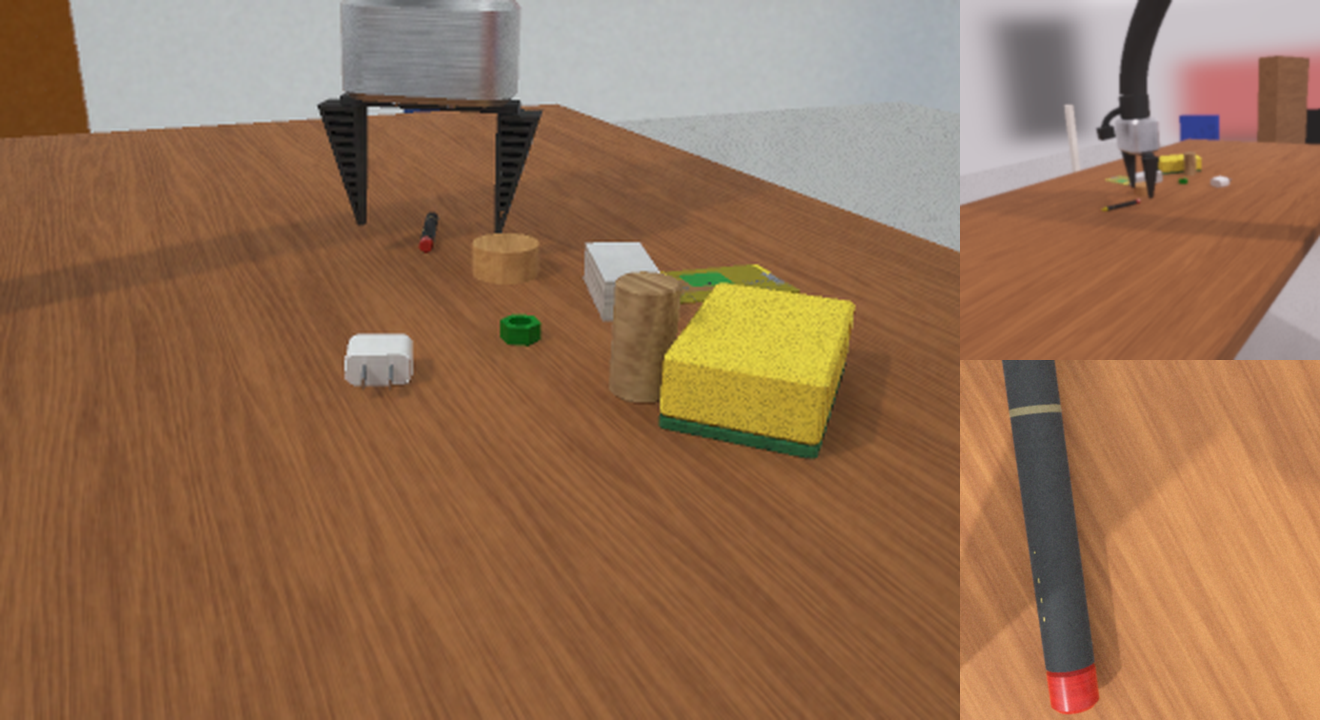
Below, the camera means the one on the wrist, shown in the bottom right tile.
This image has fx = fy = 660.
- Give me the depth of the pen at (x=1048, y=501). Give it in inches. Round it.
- 5 in
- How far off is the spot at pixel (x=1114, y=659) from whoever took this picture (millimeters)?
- 133 mm
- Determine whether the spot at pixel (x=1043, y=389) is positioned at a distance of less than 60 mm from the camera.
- No
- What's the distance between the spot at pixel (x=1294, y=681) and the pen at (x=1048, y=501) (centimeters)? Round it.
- 6 cm
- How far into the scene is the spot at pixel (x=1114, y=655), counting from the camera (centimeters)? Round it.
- 13 cm
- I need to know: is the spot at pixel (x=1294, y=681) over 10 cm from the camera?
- Yes
